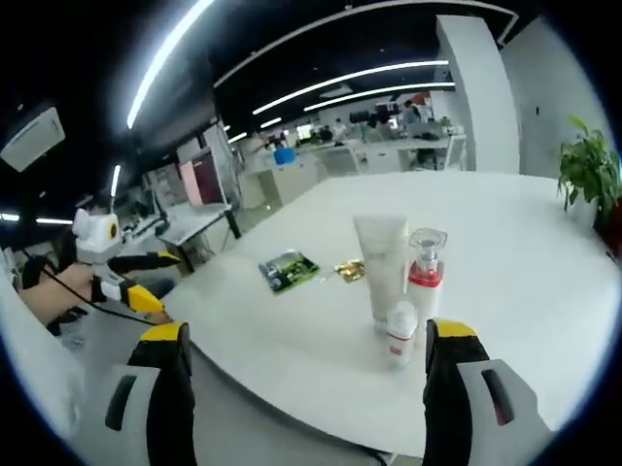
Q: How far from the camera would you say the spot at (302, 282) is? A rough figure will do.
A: I'd estimate 0.4 metres.
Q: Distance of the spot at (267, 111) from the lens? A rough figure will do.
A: The spot at (267, 111) sits about 4.8 metres away.
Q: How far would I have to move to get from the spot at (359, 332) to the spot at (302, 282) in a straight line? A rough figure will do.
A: approx 0.2 metres
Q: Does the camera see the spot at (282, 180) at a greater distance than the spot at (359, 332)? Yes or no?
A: Yes
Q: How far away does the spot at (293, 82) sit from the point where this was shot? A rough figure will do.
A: Close to 3.7 metres.
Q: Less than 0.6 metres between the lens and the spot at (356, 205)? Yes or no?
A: No
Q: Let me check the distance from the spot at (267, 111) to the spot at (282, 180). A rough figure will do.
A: Roughly 3.1 metres.
